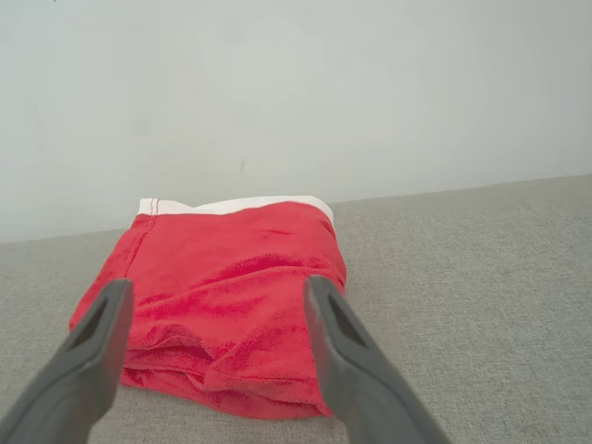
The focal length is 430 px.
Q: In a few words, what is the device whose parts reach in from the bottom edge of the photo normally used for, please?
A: Grasping and picking up objects
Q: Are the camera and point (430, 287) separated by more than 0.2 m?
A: yes
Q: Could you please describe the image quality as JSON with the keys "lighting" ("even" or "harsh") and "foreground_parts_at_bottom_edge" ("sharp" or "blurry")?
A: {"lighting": "even", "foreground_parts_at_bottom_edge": "blurry"}
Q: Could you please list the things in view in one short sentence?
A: There is a red piece of fabric with a white edge on a grey textured surface, a pale wall behind it, and two dark gripper fingers in front.
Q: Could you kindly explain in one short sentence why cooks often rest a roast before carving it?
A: Resting helps the meat keep more of its juices when it is cut.
